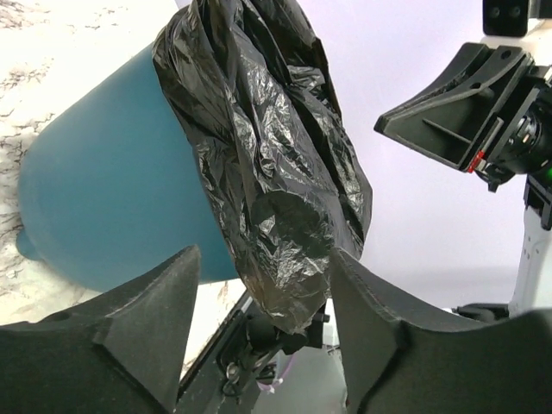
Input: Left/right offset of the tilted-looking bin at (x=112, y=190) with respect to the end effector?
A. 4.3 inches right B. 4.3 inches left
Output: B. 4.3 inches left
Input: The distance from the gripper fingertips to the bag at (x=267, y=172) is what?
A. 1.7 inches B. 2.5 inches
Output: A. 1.7 inches
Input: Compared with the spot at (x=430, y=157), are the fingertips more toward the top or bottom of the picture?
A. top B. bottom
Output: B. bottom
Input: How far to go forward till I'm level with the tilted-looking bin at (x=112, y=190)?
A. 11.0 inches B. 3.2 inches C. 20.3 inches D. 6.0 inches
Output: B. 3.2 inches
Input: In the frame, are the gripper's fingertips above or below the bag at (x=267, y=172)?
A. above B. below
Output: B. below
